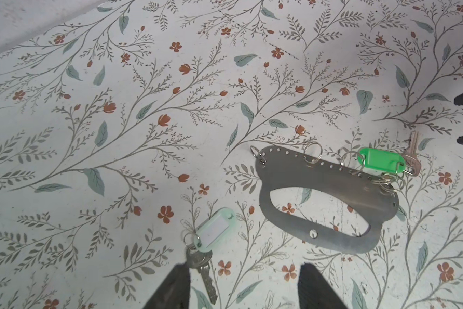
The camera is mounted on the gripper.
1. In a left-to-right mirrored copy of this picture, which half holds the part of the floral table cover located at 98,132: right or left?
right
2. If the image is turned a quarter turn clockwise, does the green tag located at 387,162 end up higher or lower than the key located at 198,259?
lower
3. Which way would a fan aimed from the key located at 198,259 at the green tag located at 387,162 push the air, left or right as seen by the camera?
right
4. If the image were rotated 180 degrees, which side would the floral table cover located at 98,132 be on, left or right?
right
